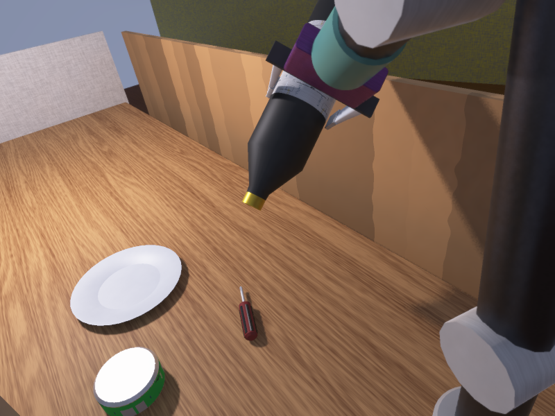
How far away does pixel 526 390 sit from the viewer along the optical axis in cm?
27.4

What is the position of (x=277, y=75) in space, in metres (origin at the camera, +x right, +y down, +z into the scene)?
(0.000, -0.154, 0.448)

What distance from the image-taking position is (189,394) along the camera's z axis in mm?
505

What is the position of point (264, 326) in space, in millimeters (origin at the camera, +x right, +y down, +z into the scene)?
(-19, 178, 577)

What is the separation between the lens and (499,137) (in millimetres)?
231

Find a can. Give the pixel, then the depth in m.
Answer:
(129, 382), 0.492 m

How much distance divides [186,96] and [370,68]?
1111 mm

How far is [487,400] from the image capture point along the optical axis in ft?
0.99

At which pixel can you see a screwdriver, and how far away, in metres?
(247,319), 0.569 metres

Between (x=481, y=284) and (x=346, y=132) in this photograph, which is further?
(x=346, y=132)

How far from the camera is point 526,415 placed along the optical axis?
1.080 feet

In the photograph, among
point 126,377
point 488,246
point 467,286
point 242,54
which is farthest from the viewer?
point 242,54

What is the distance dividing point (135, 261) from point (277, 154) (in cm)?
39.3

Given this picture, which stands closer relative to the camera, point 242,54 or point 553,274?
point 553,274

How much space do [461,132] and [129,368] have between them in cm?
56.6

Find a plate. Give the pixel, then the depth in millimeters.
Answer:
(125,285), 690 millimeters

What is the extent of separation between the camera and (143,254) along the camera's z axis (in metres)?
0.75

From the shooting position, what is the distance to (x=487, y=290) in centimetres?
27.8

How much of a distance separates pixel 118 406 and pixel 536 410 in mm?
484

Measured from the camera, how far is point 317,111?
525 millimetres
